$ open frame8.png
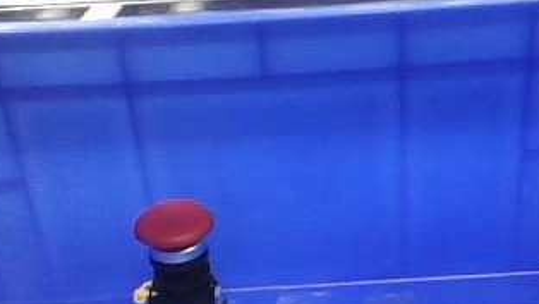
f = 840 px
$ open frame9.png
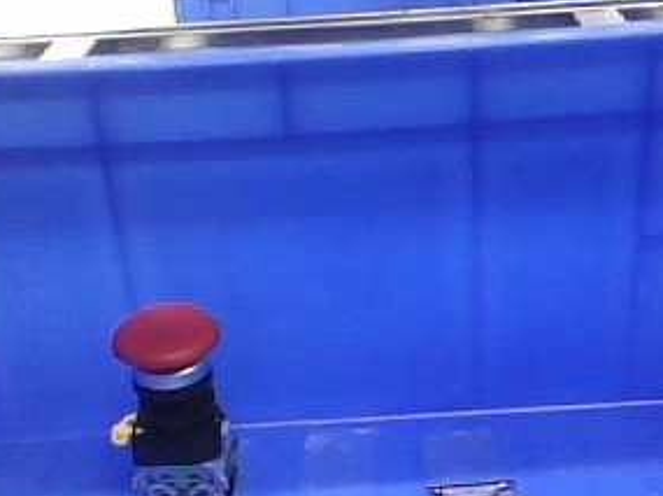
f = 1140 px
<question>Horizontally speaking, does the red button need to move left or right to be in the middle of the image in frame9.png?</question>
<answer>right</answer>
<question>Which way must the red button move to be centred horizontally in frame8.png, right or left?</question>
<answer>right</answer>
